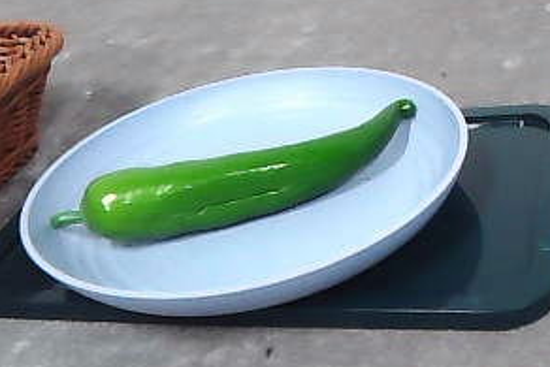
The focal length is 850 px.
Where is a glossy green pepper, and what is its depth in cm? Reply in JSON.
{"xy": [238, 175], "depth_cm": 37.3}
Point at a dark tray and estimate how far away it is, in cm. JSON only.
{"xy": [513, 243], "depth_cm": 35.1}
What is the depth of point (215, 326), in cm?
34.3
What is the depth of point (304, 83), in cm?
45.2
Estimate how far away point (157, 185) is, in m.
0.367
